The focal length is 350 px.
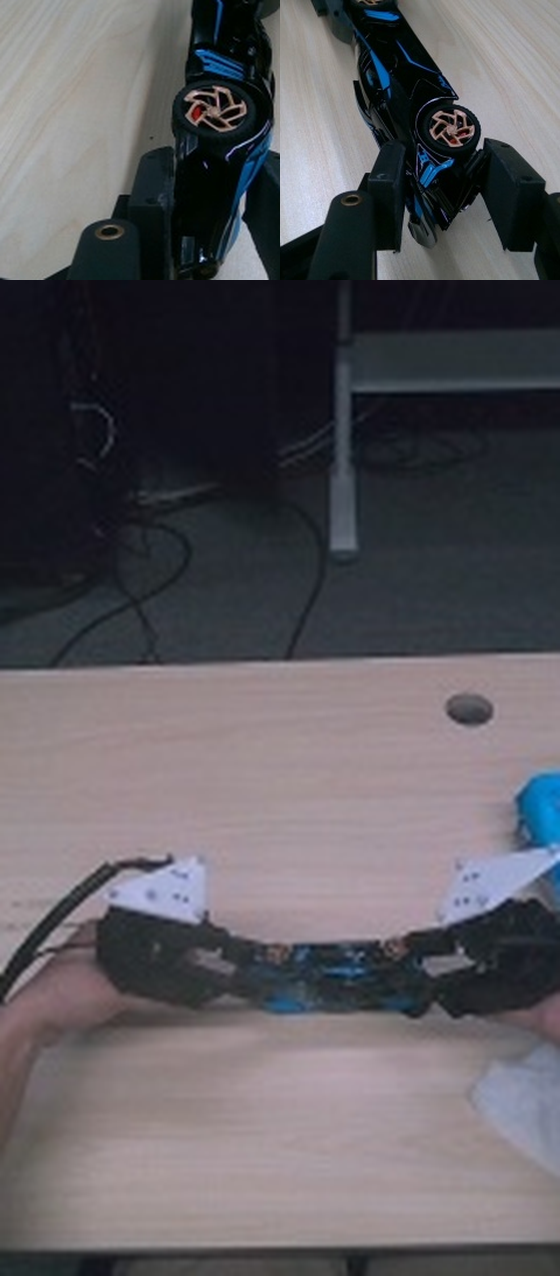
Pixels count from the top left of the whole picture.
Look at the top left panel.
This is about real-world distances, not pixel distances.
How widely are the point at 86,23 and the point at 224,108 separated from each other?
0.17 m

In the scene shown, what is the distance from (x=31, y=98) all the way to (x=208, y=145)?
0.13m

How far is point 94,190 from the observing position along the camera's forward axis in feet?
0.49

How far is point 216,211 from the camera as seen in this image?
85mm

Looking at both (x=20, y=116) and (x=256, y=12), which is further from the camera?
(x=20, y=116)

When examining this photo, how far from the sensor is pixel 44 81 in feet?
0.63

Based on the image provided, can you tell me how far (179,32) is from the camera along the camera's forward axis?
223 millimetres

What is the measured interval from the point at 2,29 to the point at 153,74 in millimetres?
99

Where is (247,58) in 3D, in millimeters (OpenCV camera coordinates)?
(32, -24, 101)

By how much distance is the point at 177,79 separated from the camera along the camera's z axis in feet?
0.64

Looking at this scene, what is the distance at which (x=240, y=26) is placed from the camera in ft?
0.37

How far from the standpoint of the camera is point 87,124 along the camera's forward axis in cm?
17.3

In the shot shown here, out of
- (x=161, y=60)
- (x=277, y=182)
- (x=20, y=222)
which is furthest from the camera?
(x=161, y=60)

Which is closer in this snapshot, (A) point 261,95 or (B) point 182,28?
(A) point 261,95

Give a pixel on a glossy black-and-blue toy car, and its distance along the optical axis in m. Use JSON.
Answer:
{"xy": [224, 111], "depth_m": 0.084}

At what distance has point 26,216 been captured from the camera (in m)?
0.14

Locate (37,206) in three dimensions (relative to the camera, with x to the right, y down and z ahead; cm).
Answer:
(-4.1, 2.7, 14.5)

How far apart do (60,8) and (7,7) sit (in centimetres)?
3.3
